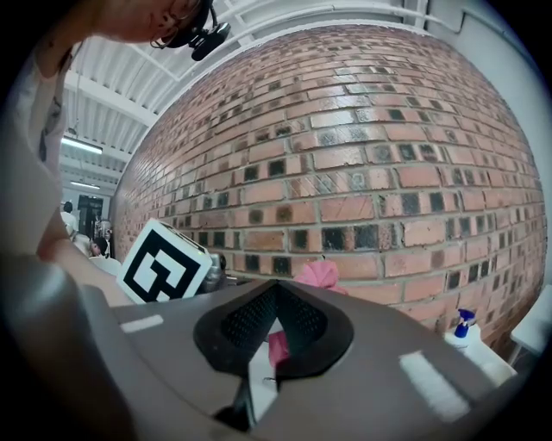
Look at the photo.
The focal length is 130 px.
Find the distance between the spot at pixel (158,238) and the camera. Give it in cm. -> 7.7
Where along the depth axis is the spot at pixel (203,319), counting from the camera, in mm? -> 47
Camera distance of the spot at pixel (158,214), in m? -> 0.572
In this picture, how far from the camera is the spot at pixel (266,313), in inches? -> 3.5
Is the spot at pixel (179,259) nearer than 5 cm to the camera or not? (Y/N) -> N.
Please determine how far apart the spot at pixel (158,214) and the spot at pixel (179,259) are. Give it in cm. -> 77.3
